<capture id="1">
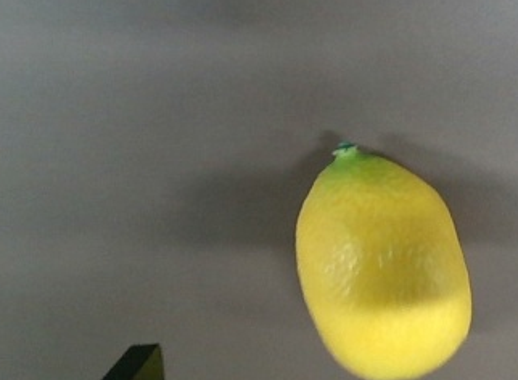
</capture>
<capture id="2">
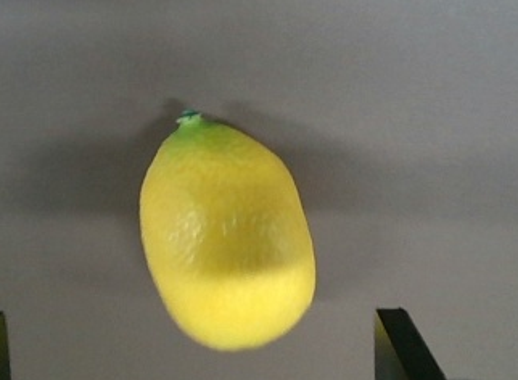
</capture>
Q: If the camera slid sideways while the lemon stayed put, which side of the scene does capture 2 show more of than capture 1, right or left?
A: right
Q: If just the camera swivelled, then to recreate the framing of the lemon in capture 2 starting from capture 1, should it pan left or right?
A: right
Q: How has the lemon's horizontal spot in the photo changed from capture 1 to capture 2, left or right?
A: left
